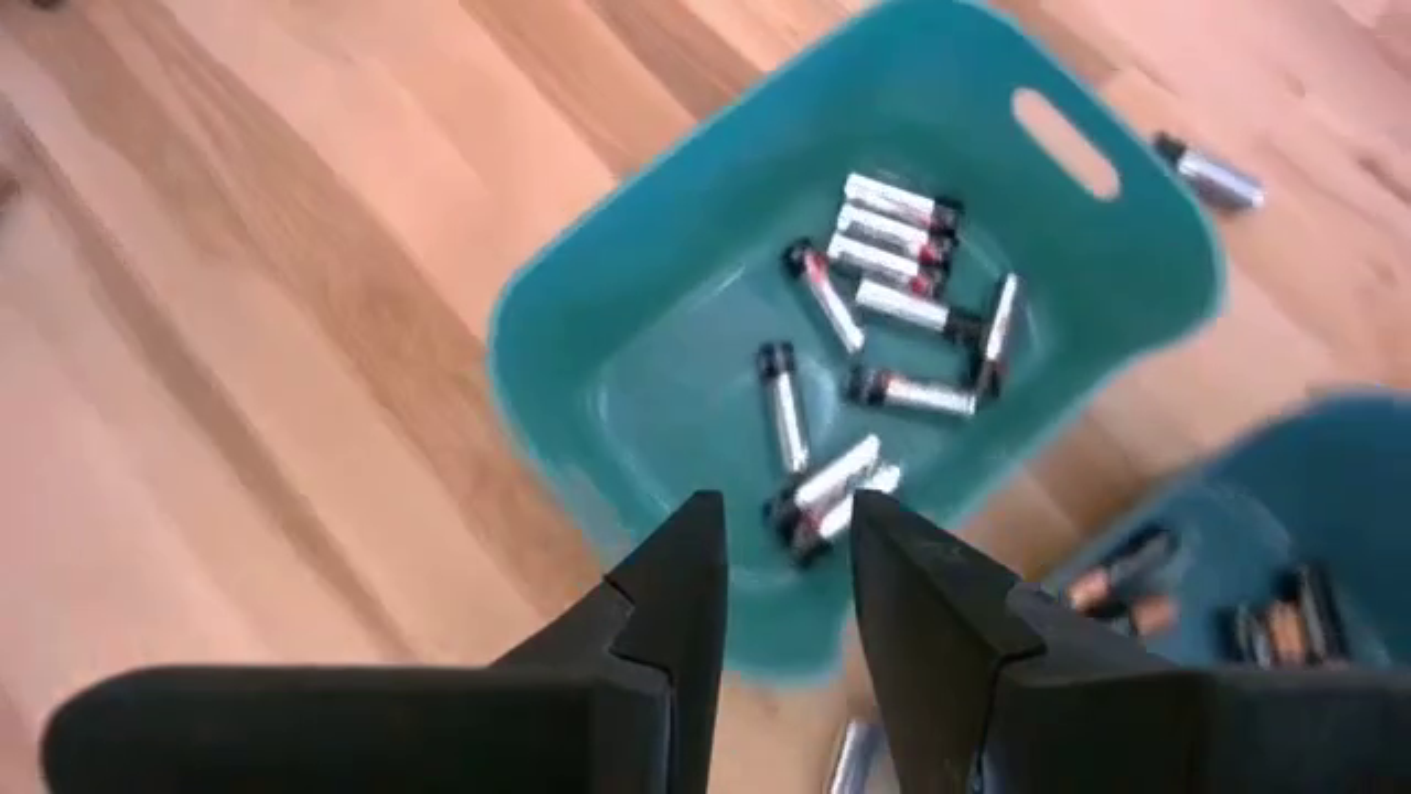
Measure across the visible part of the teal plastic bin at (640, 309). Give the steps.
Physical span ≈ 14.7 cm
Opposite edges: (680, 145), (996, 483)
Apparent span = √((996 − 680)² + (483 − 145)²) = 463 px
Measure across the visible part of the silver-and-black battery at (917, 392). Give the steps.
Physical span ≈ 4.9 cm
Opposite edges: (850, 383), (976, 400)
Apparent span = √((976 − 850)² + (400 − 383)²) = 127 px
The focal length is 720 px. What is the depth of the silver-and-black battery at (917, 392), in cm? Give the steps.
Depth = focal length × physical span / apparent span = 720 × 4.9 / 127 = 27.8 cm
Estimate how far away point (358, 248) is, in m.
0.297
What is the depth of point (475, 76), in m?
0.314
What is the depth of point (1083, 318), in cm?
26.5
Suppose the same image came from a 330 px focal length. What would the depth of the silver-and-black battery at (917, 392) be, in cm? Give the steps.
Depth = focal length × physical span / apparent span = 330 × 4.9 / 127 = 12.7 cm
